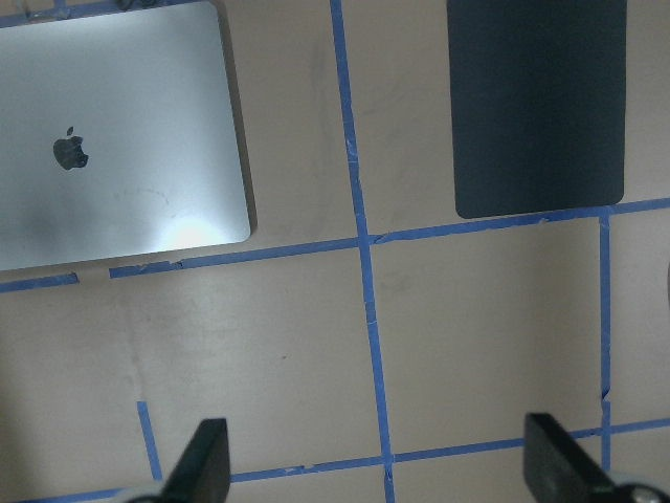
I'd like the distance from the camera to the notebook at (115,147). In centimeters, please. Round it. approximately 45 centimeters
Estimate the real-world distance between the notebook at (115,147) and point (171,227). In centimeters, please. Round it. approximately 9 centimeters
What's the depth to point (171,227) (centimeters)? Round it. approximately 46 centimeters
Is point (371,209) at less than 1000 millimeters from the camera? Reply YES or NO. YES
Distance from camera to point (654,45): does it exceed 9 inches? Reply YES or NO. YES
